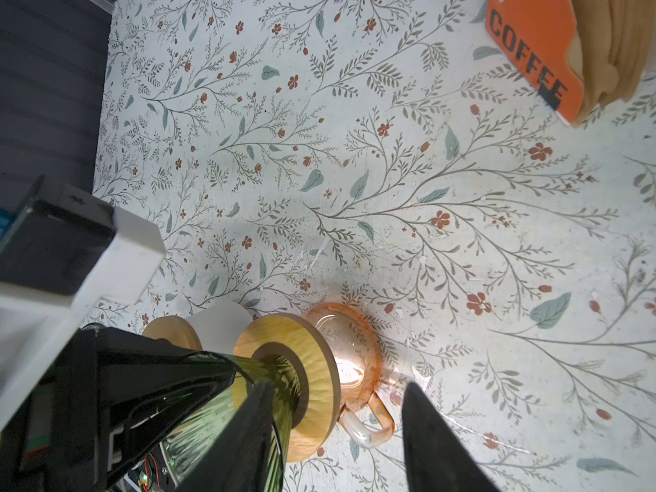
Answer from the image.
Operator: Would going 38 cm forward take the gripper's fingertips beyond the orange holder at x=528, y=56?
Robot: yes
Operator: Can you say whether moving the gripper left would take it toward the brown coffee filters at x=614, y=56?
Robot: no
Operator: Horizontally in the image, which side of the gripper is the orange holder at x=528, y=56 on?
Robot: right
Operator: Which vertical image direction gets the gripper out of the way of the brown coffee filters at x=614, y=56?
Robot: down
